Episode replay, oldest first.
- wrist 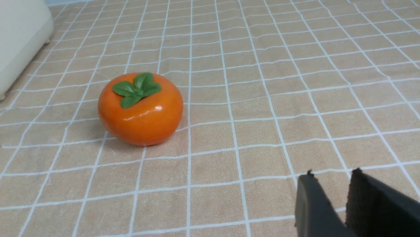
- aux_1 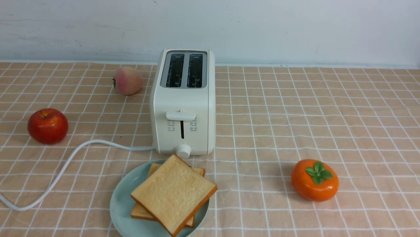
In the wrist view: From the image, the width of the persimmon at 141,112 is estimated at 0.083 m.
